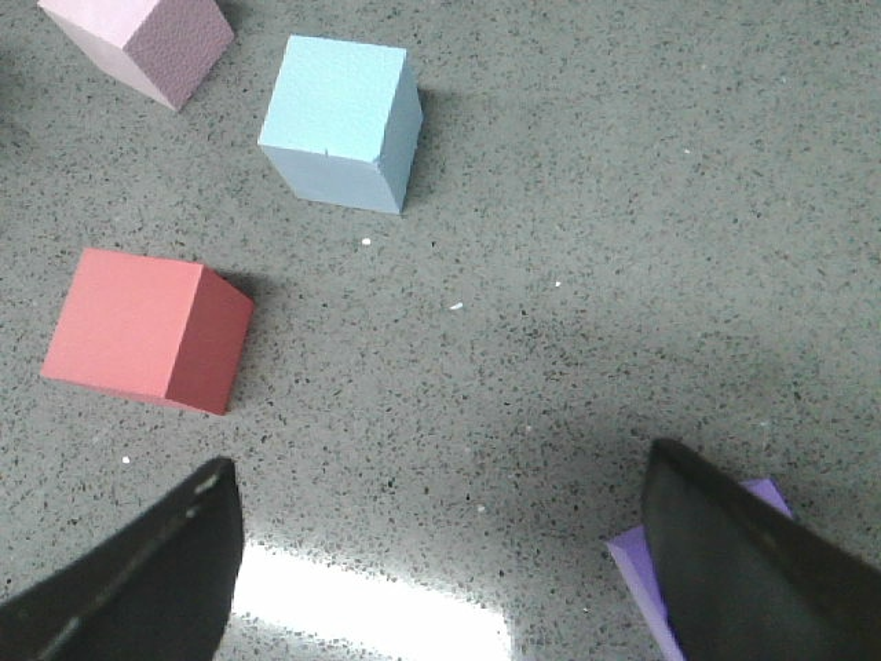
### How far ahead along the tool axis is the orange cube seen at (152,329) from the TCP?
The orange cube seen at (152,329) is 17.9 centimetres ahead.

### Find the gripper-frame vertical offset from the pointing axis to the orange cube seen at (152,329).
The gripper's vertical error to the orange cube seen at (152,329), expressed in its own frame, is 4.0 centimetres down.

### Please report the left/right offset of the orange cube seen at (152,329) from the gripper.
12.9 centimetres to the left.

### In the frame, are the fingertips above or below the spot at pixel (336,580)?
The fingertips appear above the spot at pixel (336,580) in the frame.

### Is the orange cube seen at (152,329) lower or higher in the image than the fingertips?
In the image, the orange cube seen at (152,329) appears higher than the fingertips.

